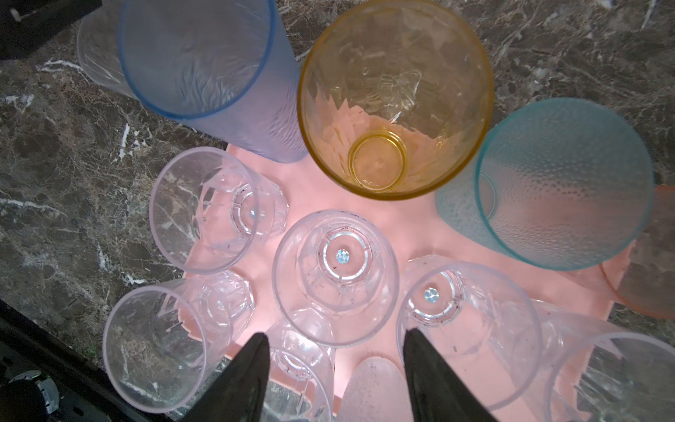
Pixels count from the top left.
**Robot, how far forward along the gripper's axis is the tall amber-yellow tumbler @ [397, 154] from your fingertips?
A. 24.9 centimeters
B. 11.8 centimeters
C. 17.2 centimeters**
C.

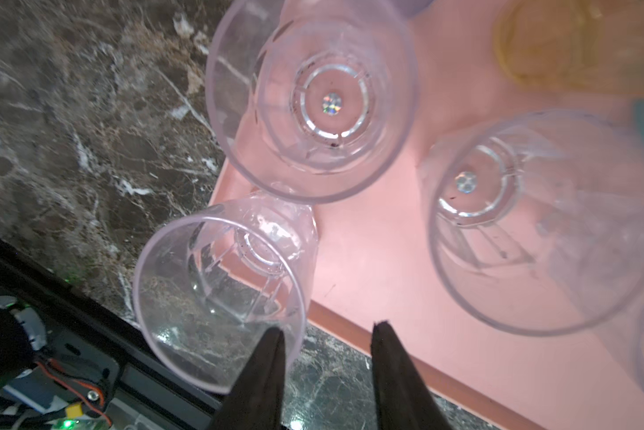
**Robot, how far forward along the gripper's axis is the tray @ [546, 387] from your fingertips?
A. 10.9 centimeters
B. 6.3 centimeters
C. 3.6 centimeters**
B.

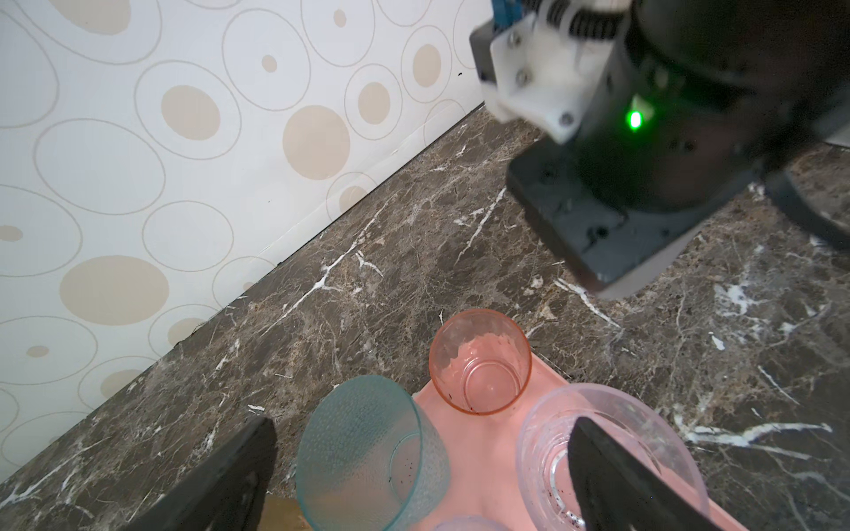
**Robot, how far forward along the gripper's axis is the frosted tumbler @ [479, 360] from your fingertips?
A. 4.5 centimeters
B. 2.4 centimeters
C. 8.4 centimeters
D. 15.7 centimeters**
D.

